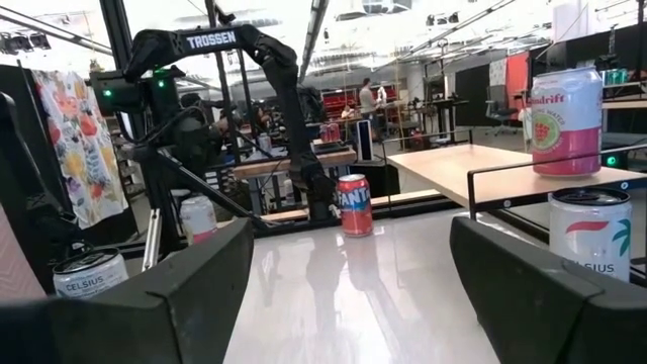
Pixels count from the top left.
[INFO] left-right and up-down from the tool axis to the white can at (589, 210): right: 0.215 m / down: 0.063 m
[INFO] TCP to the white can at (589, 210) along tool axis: 0.152 m
